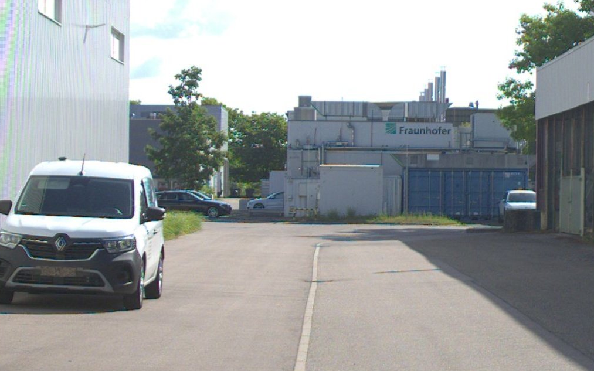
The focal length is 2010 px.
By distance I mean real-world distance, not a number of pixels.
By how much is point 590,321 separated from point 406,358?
15.6 feet

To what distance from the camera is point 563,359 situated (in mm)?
17787

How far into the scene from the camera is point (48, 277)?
23867 millimetres

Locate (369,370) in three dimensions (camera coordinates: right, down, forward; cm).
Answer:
(62, 159, 1734)

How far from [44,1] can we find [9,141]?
18.5 feet

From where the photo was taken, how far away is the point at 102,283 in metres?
23.8

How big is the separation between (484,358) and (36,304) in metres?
7.90

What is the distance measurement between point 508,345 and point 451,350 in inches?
25.9

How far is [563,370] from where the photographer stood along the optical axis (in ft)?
54.6

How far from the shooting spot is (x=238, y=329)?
21855 millimetres

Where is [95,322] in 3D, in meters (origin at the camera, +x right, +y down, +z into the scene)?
(-2.20, 1.49, 21.96)

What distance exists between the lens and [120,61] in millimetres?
62246

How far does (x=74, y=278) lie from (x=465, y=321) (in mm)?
4649

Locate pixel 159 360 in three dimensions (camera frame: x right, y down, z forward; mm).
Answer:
(-1227, 1547, 17912)

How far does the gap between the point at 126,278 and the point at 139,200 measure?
9.13 feet

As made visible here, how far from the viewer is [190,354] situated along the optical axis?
18.6 m

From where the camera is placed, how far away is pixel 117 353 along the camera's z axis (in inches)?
724

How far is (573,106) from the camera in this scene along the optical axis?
6449cm
